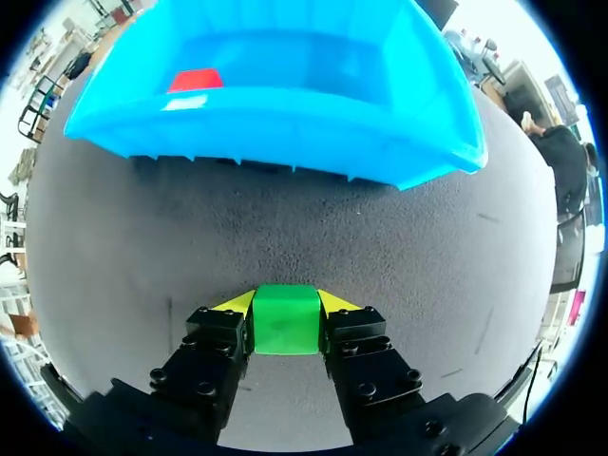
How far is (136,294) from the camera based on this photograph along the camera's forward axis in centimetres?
11.6

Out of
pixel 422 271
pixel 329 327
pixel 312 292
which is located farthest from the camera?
pixel 422 271

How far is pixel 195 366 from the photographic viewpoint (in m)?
0.048

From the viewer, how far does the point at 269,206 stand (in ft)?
0.396

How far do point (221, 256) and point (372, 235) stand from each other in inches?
3.75

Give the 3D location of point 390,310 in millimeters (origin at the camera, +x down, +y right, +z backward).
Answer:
(60, 66, -115)

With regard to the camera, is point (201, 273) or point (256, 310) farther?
point (201, 273)

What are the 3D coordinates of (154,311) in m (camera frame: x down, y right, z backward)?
(0.069, -0.106, -0.115)

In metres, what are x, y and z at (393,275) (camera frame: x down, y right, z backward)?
(0.036, 0.066, -0.117)

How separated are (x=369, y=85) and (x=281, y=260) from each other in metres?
0.148

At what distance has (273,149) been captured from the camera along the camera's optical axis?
0.311 feet

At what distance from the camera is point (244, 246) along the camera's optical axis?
0.119 m

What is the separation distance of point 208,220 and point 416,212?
0.139 meters

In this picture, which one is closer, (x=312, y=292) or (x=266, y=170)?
(x=312, y=292)

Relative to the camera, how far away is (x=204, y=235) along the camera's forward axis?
12.0 centimetres

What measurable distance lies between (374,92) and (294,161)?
93mm

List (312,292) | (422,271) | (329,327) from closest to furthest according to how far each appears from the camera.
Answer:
(329,327) → (312,292) → (422,271)

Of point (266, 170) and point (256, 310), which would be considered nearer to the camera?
point (256, 310)

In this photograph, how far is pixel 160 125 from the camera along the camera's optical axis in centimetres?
6.8

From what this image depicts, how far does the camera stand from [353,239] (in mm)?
119

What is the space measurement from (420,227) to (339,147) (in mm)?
86

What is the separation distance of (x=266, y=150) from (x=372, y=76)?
4.70 inches

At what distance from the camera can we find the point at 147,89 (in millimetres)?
113
